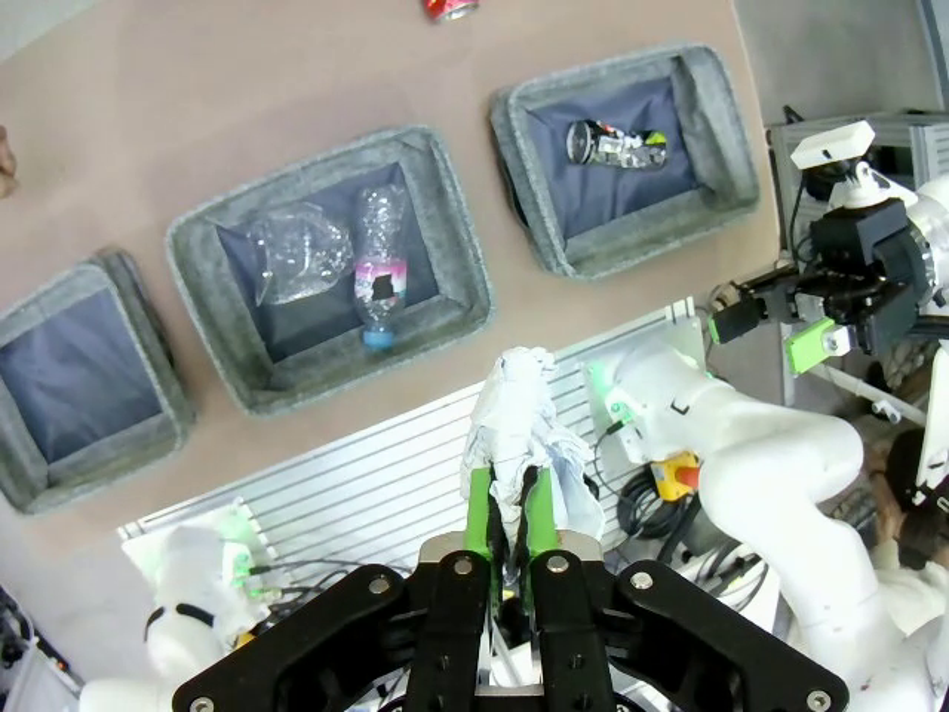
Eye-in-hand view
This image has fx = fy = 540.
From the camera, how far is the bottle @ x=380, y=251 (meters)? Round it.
0.52
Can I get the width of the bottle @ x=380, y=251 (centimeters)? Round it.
5
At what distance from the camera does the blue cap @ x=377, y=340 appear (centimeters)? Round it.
57
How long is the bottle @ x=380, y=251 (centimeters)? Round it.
17
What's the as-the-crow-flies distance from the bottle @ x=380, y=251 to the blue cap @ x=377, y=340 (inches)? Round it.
4
